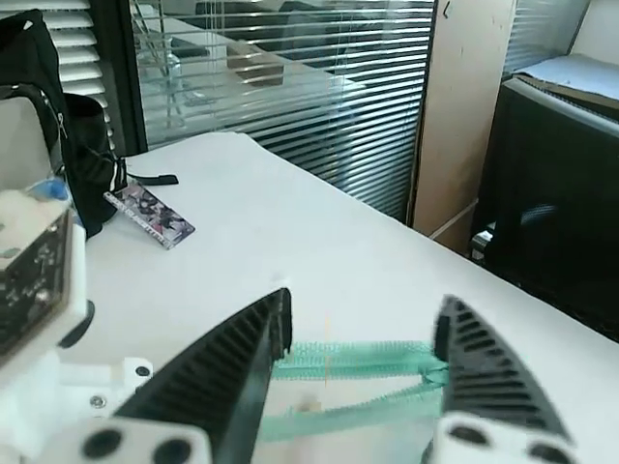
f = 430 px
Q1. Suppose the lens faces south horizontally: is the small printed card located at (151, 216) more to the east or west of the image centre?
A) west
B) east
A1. B

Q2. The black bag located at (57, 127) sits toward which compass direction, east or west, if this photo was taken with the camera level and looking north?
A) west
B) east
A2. A

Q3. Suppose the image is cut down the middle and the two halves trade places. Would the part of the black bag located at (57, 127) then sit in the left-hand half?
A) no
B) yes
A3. A

